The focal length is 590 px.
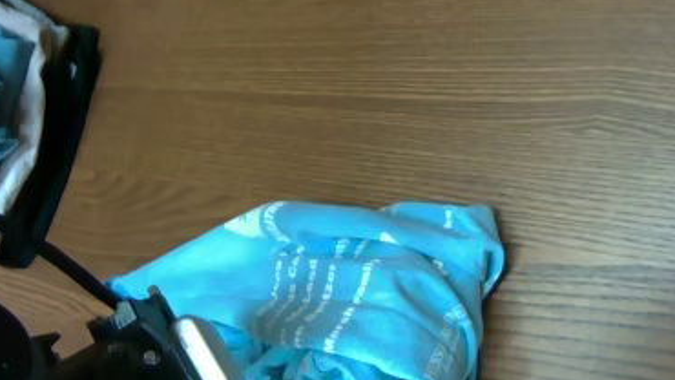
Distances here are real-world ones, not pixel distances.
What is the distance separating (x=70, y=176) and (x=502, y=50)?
47.4cm

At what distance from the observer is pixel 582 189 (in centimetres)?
37.0

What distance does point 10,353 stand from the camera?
211 millimetres

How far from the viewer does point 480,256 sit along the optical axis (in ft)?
1.248

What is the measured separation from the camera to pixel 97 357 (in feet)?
0.301

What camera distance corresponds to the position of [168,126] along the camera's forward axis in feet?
1.925

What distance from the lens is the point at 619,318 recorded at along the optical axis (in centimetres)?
34.9

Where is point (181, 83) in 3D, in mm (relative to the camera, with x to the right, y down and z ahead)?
(-148, -103, 586)

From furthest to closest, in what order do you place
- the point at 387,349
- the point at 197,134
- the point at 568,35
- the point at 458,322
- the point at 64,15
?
the point at 64,15 → the point at 197,134 → the point at 568,35 → the point at 458,322 → the point at 387,349

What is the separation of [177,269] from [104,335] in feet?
0.649

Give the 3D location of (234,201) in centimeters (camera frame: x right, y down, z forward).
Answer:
(-8.7, 1.0, 53.0)

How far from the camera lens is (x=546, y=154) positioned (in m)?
0.386

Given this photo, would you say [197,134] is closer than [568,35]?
No

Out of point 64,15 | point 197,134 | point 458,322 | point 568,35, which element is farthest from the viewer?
point 64,15

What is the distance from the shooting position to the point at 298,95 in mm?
508

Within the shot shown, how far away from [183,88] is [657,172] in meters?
0.427

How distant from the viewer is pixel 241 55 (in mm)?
548

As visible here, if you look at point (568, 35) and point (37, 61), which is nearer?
point (568, 35)

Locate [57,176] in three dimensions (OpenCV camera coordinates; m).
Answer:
(-0.288, -0.015, 0.651)

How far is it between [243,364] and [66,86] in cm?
38.4

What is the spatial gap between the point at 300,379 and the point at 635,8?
329 mm

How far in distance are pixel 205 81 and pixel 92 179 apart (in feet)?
0.554
